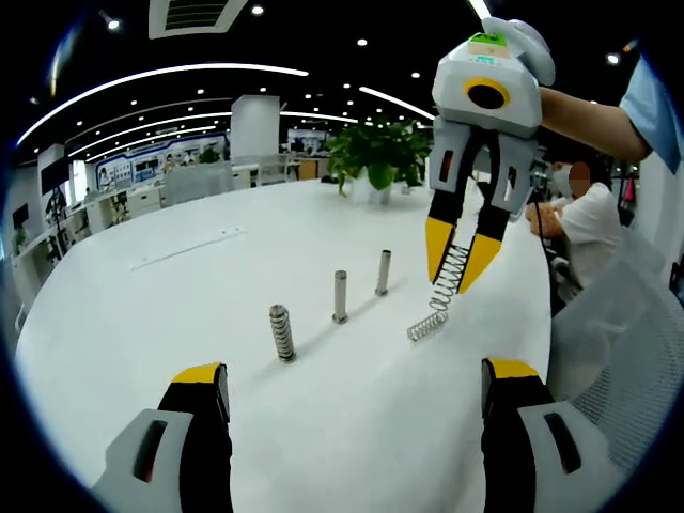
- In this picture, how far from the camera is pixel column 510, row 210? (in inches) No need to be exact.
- About 5 in.
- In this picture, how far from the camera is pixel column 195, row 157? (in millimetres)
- About 4317 mm.
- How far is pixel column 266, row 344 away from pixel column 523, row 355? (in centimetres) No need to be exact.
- About 28 cm.
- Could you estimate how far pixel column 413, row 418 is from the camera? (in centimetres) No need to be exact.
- About 14 cm.
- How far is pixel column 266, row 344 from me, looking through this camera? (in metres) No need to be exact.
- About 0.20 m.
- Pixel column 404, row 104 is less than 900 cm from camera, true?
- Yes.
